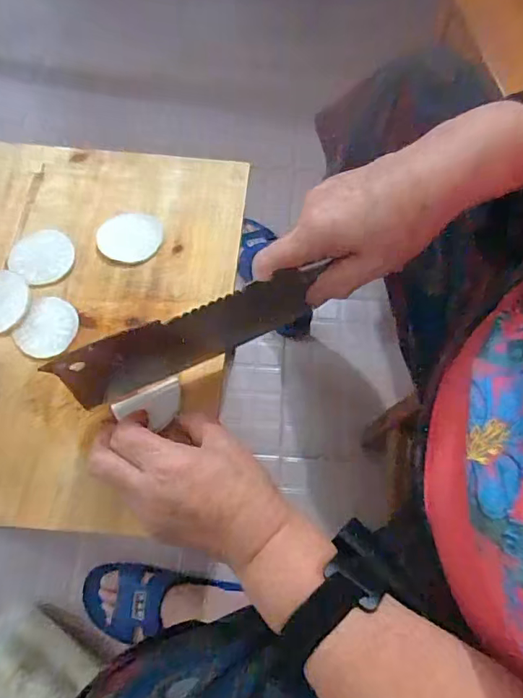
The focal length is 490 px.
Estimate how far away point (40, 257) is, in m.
0.439
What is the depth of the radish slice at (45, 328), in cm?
41.5
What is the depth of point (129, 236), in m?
0.447
